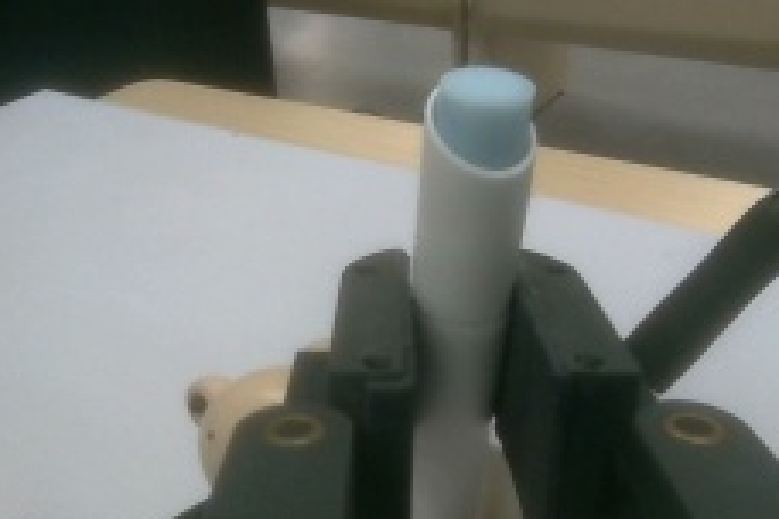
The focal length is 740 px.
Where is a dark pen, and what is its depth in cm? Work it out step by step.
Pixel: (763, 240)
Edge pixels: (728, 235), (773, 278)
Span in the image = √((773 - 728)² + (278 - 235)²) = 62 px
Actual span ≈ 1.0 cm
Depth = focal length × actual span / span in the image = 740 × 1.0 / 62 = 11.9 cm
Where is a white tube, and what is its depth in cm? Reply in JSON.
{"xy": [476, 162], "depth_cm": 8.3}
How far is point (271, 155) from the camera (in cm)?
43.8
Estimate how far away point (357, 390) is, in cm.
7.7
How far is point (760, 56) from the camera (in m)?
1.441
